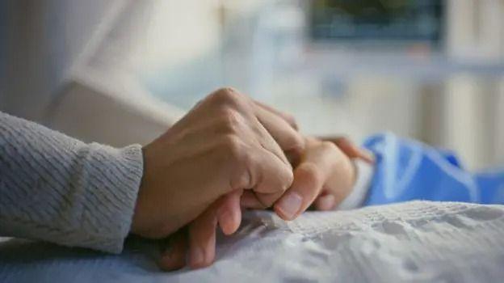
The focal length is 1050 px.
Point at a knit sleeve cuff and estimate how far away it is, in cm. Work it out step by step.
Pixel: (110, 194)
Opposite edges: (102, 250), (116, 149)
Apparent size = √((116 - 102)² + (250 - 149)²) = 102 px
Actual size ≈ 8.5 cm
Distance from the camera = focal length · actual size / apparent size = 1050 · 8.5 / 102 = 87.5 cm
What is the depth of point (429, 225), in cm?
87.5
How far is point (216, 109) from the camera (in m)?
0.95
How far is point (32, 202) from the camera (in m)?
0.86
